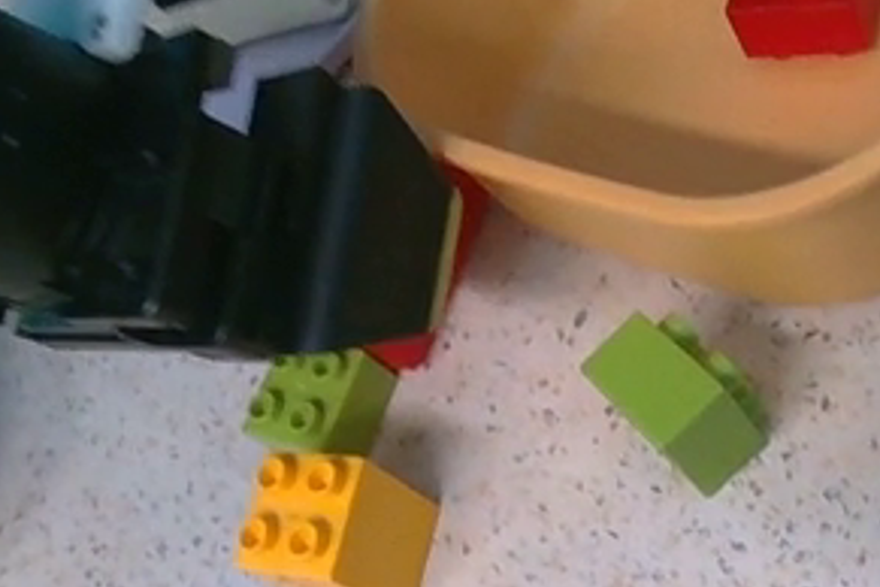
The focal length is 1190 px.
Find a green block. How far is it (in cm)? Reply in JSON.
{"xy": [672, 388], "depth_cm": 25.9}
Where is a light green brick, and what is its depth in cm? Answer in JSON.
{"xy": [325, 403], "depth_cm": 32.8}
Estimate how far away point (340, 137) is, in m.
0.251
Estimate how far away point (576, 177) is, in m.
0.249
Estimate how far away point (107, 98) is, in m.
0.242
